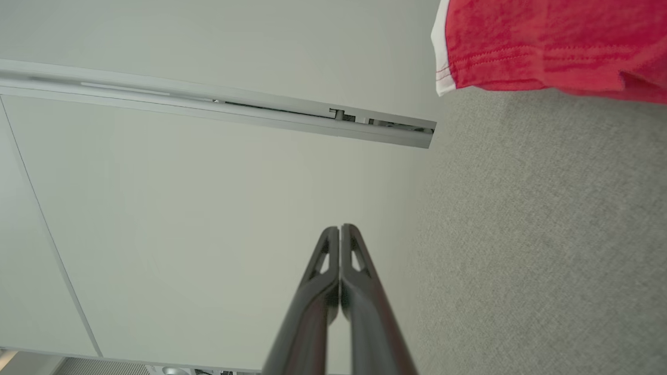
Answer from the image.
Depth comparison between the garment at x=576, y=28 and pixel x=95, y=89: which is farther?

pixel x=95, y=89

